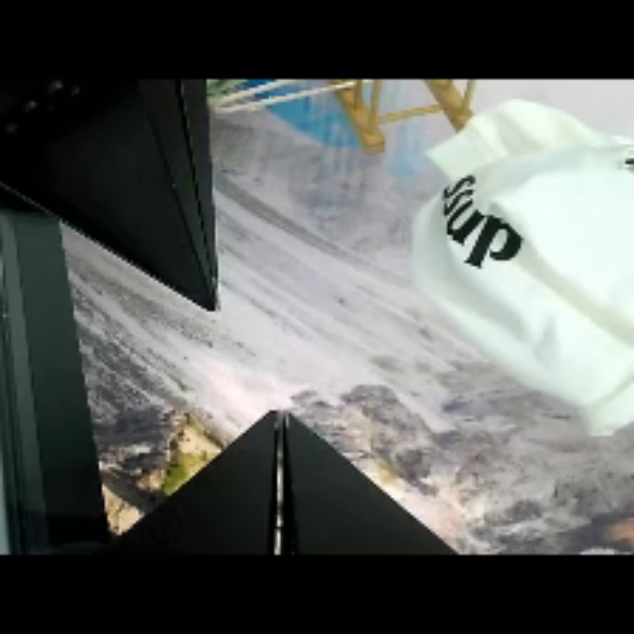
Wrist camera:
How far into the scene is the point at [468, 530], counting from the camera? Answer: The z-distance from the camera to the point at [468, 530] is 45.2 cm.
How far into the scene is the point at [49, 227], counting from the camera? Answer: The z-distance from the camera to the point at [49, 227] is 62.3 cm.
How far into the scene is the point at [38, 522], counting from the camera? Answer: The z-distance from the camera to the point at [38, 522] is 46.4 cm.
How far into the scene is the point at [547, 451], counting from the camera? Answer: The z-distance from the camera to the point at [547, 451] is 48.2 cm.
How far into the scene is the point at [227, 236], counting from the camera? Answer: The z-distance from the camera to the point at [227, 236] is 60.9 cm.
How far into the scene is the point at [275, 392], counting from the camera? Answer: The z-distance from the camera to the point at [275, 392] is 51.8 cm.
